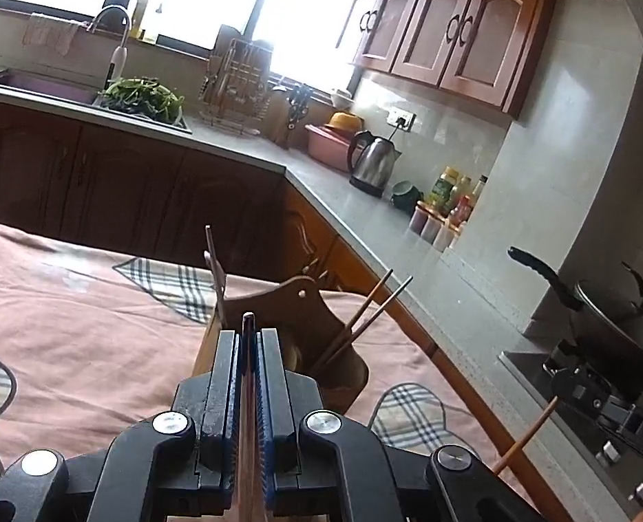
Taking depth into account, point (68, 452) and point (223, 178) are 1.21 metres apart.
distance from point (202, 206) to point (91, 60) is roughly 0.83 metres
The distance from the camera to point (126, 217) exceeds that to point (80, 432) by 1.02 metres.
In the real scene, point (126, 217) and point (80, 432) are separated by 1.16 metres, point to point.
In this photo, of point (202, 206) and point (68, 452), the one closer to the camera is point (68, 452).
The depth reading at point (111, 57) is 1.46 metres.
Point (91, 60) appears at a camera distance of 1.43 metres.
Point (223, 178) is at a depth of 1.40 metres.
